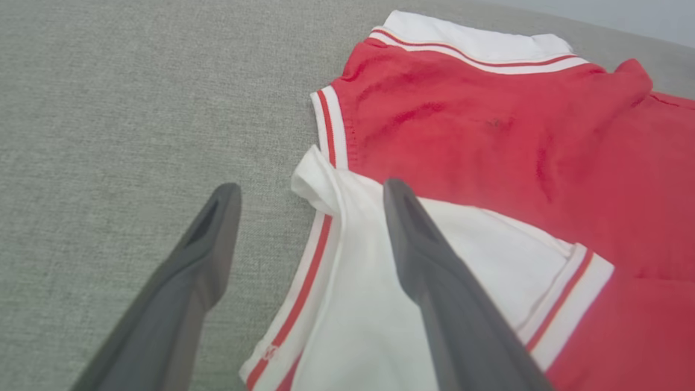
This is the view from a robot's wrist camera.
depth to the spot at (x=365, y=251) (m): 0.16
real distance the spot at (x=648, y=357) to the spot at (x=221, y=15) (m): 0.32
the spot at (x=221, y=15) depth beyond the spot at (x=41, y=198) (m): 0.10
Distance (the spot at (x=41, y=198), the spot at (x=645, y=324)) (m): 0.29
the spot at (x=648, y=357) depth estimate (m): 0.17
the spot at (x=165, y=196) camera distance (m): 0.17
